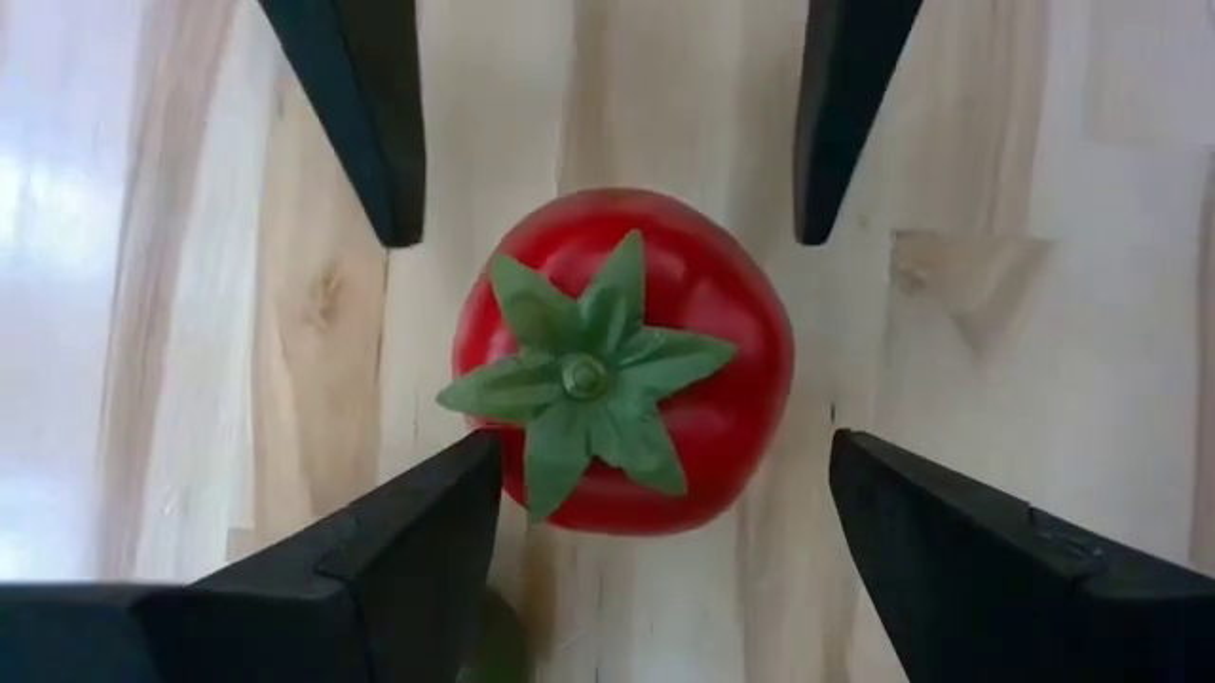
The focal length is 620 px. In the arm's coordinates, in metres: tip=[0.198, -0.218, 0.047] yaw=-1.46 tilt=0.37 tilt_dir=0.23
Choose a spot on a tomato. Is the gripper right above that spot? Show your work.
Tomato: at (616, 361)
Going straight down, the gripper lands at: (669, 454)
Offset right in the picture ≈ -0.009 m
Offset up in the picture ≈ 0.016 m
Picture right, in the arm's axes = (cos(yaw), sin(yaw)) = (cos(-1.46), sin(-1.46)) = (0.111, -0.994)
Picture up, in the arm's axes = (-sin(yaw), cos(yaw)) = (0.994, 0.111)
Move = offset right × picture right + offset up × picture up = -0.009 × (0.111, -0.994) + 0.016 × (0.994, 0.111) = (0.015, 0.011) m
Target = tip + move = (0.198, -0.218) + (0.015, 0.011) = (0.213, -0.207) m
Length of the move = √(0.015² + 0.011²) = 0.019 m
Lined up (within 0.02 m)? 0.019 < 0.02, so yes
